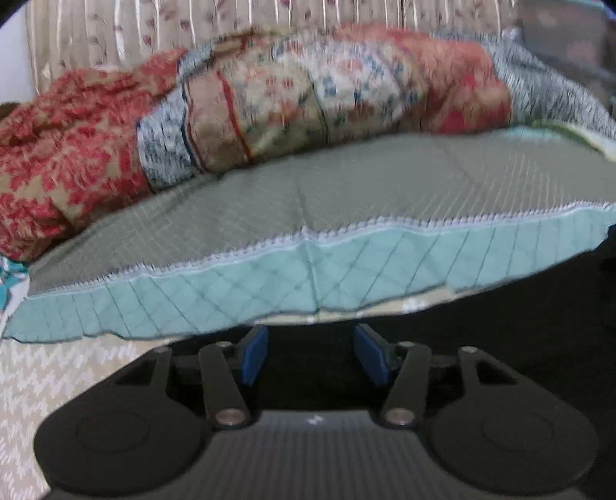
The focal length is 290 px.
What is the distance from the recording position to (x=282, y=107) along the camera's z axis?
0.335 m

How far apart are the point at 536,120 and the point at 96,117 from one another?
0.972 metres

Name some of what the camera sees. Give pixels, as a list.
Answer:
- patterned bedsheet [58, 377]

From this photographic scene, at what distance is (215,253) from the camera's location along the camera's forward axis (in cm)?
26.4

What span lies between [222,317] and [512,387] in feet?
0.642

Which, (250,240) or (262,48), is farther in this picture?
(262,48)

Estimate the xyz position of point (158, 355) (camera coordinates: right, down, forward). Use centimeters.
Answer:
(-5.4, 3.2, 8.4)

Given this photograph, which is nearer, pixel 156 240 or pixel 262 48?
pixel 156 240

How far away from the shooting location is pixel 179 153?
334 millimetres

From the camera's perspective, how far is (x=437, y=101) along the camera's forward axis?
36.7 centimetres

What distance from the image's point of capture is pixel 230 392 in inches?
2.69

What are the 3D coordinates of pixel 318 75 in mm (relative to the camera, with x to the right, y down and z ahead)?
(4, -264, 338)

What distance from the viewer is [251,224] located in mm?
286

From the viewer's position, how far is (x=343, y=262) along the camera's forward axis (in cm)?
23.5

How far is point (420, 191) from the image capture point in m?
0.298

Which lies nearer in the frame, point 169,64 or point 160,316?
point 160,316

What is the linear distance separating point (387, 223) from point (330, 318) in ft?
0.378

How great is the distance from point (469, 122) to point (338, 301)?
408 mm
